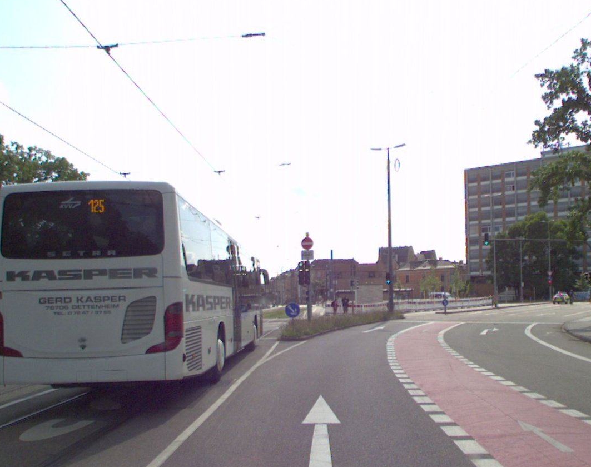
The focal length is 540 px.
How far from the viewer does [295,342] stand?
18.9 metres

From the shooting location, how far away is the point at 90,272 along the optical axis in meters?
7.32

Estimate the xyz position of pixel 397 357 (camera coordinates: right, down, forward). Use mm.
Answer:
(2816, 3374, 14335)

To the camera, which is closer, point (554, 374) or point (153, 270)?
point (153, 270)

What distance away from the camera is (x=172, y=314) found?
737cm

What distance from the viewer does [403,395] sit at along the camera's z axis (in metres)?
8.34

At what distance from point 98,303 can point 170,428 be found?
199 centimetres

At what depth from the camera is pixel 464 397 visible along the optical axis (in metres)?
8.10

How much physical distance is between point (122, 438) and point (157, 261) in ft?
7.65

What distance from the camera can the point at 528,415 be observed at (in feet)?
21.8

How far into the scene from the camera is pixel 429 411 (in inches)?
280

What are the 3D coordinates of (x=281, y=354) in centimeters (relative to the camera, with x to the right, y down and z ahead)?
(-40, 351, 1542)

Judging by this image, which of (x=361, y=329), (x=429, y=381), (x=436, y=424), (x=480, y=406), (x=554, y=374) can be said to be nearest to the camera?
(x=436, y=424)

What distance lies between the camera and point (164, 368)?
7.14m

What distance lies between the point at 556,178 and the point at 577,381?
2460cm

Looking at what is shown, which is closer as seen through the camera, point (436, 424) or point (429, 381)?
point (436, 424)

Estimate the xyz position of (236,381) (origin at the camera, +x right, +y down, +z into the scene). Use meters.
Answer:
(-1.11, 2.81, 10.15)

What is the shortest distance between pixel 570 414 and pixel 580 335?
1617cm

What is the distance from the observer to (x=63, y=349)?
720 cm

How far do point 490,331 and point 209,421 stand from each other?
2045cm

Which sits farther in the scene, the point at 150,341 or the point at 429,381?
the point at 429,381

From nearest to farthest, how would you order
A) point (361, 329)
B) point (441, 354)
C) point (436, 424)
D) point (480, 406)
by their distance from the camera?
point (436, 424) → point (480, 406) → point (441, 354) → point (361, 329)

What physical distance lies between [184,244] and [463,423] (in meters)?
4.23
